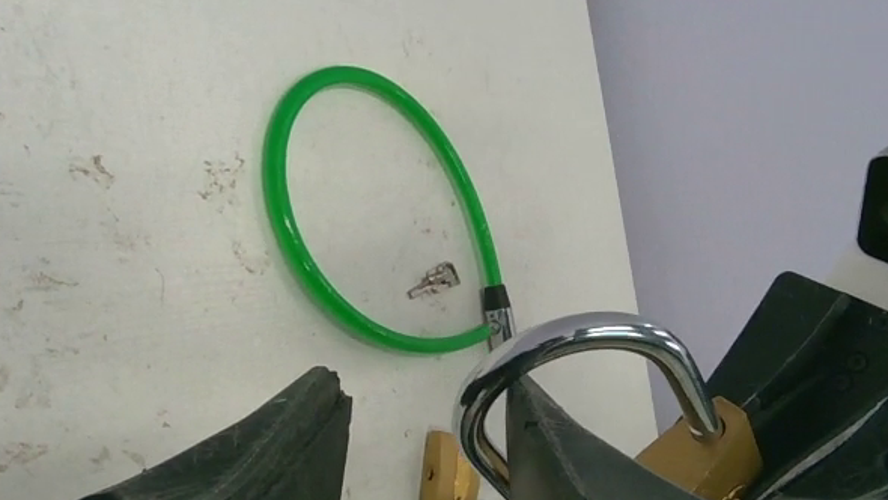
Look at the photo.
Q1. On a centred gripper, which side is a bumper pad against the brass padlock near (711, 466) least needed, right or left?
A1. Left

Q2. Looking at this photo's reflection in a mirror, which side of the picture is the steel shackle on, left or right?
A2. Left

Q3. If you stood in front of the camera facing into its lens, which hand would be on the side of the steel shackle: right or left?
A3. Left

